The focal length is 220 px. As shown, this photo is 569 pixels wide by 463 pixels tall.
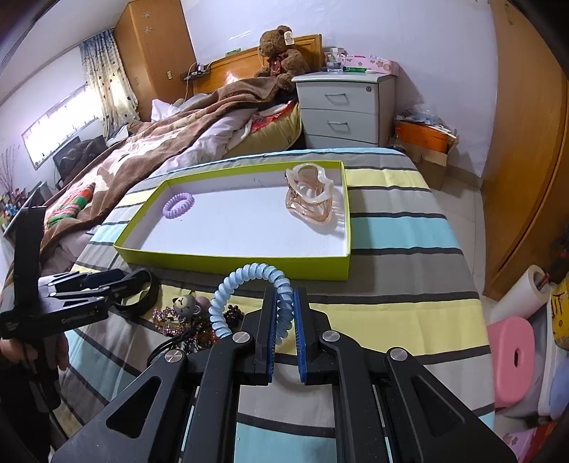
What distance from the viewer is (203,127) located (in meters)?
0.739

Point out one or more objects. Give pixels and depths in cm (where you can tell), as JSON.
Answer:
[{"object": "purple coil tie", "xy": [179, 206]}, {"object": "striped table", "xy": [391, 249], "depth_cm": 19.0}, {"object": "pale blue spiral hair tie", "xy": [249, 285]}, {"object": "green tray", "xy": [231, 258], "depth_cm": 17.8}]

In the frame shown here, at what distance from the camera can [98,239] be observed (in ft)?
1.019

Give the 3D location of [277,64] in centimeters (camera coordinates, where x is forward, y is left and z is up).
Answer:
(92.1, 3.2, 96.0)

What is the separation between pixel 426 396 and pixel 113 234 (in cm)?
43.9

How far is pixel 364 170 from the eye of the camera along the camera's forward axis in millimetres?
288

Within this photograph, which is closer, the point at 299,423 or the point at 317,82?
the point at 299,423

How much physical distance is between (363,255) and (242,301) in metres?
0.117

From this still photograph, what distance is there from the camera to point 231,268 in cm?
19.1

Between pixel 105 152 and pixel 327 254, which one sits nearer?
pixel 327 254

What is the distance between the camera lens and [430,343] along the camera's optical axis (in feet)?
0.405

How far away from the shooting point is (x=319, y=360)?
70 millimetres

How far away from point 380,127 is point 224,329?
1004 millimetres

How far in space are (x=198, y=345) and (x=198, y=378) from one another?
10.2cm

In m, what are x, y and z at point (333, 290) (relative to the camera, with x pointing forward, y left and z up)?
(0.175, -0.041, -0.042)

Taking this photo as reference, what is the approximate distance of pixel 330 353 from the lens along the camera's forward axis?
2.87 inches

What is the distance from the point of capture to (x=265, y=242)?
0.224 meters
